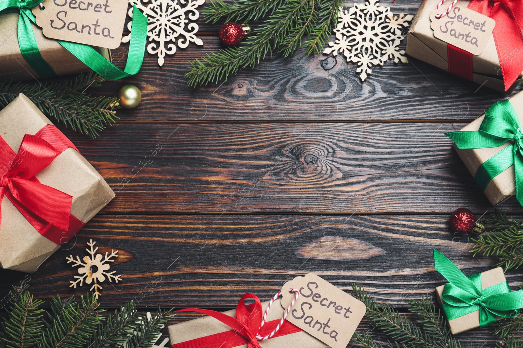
<question>Assess if the red and white striped twine near x=282, y=319 is at a larger distance from the camera than the small wooden snowflake near x=93, y=268. Write 1 for yes and 0 for no.</question>
<answer>0</answer>
<question>distance from camera to the kraft paper gift box near x=474, y=315 (centimeters)? Number only.</question>
<answer>43.9</answer>
<question>Find the distance between the spot at x=231, y=257 and the camera. Report lengths in centimeters. Number only.</question>
<answer>46.8</answer>
